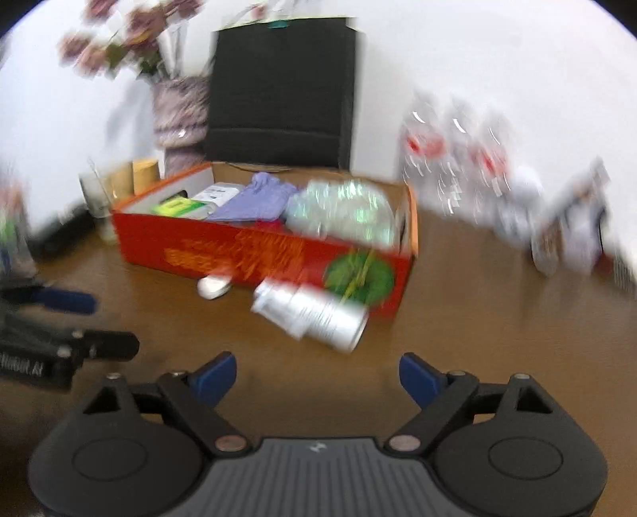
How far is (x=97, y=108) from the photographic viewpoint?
0.592m

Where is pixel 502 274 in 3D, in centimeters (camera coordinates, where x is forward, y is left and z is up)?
(34.7, -25.1, 1.8)

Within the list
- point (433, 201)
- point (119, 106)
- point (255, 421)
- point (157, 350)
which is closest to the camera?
point (255, 421)

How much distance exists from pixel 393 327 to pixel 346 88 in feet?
1.136

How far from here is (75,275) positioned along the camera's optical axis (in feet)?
0.928

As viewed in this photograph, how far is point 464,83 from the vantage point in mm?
380

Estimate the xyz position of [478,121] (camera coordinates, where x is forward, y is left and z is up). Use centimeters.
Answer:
(40.8, -28.4, 29.4)

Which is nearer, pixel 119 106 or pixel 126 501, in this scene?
pixel 126 501

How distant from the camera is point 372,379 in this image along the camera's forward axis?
0.207 meters

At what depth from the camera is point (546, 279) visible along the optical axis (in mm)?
349

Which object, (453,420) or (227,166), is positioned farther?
(227,166)

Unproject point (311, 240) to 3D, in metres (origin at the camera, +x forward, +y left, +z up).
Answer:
(0.227, 0.004, 0.036)

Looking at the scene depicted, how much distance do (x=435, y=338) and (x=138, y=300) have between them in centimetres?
28.4

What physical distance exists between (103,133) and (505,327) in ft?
3.468

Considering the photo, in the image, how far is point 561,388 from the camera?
0.628ft

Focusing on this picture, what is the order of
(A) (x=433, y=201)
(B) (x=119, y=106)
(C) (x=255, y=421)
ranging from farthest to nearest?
1. (B) (x=119, y=106)
2. (A) (x=433, y=201)
3. (C) (x=255, y=421)

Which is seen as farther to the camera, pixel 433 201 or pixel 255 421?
pixel 433 201

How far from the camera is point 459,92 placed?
1.287ft

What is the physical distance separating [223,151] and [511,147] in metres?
0.513

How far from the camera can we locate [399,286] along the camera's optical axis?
0.230 m

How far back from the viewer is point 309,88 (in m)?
0.376

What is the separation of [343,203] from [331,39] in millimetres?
280

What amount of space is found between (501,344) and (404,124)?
40.2 cm
